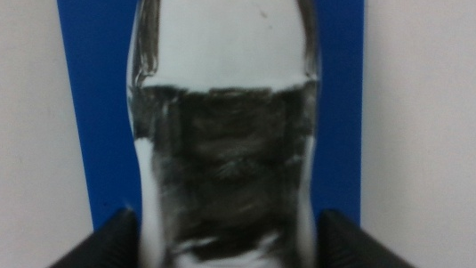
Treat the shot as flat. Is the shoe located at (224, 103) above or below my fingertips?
Above
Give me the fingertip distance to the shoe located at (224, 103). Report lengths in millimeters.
Approx. 49 millimeters
